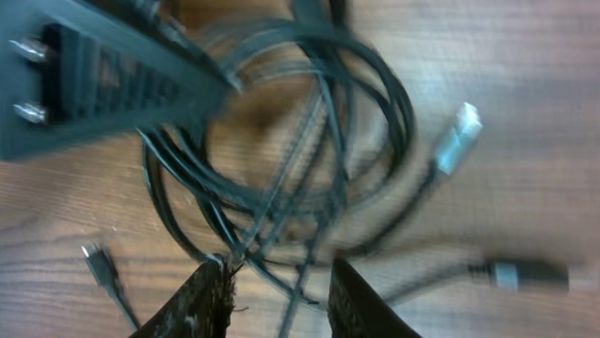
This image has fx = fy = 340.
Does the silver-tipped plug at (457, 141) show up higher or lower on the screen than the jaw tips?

Higher.

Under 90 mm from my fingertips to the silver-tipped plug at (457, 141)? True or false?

False.

